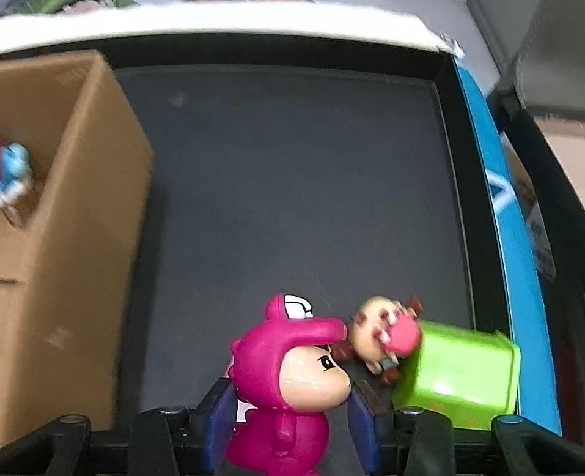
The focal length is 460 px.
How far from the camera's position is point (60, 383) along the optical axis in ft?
0.479

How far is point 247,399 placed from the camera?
0.129 metres

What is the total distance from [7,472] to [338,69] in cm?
31.6

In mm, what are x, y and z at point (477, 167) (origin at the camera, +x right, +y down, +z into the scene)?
(114, -46, 265)

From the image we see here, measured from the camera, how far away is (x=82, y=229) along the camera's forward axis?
16.7 centimetres

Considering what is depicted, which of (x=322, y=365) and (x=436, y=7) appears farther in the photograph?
(x=436, y=7)

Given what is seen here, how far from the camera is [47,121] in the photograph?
0.697 ft

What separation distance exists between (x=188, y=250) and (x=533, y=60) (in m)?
0.415

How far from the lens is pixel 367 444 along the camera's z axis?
94 millimetres

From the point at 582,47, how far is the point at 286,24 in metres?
0.333

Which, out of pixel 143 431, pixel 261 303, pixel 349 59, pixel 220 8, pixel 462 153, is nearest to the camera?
pixel 143 431

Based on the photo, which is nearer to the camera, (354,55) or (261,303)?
(261,303)

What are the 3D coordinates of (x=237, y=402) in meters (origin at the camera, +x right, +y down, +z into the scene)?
(-0.016, 0.048, 0.127)

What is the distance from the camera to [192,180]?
27.4cm

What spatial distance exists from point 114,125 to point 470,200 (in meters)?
0.208

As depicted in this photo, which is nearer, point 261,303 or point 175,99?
point 261,303

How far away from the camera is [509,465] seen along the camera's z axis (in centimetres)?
6.5

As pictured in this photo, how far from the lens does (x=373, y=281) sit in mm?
255

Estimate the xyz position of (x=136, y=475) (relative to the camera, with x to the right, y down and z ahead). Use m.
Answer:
(-0.026, 0.039, 0.065)

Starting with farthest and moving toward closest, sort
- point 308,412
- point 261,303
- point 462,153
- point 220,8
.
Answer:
1. point 220,8
2. point 462,153
3. point 261,303
4. point 308,412

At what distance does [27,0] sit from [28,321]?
1.352m

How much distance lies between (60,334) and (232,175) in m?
0.156

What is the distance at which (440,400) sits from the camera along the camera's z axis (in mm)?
185
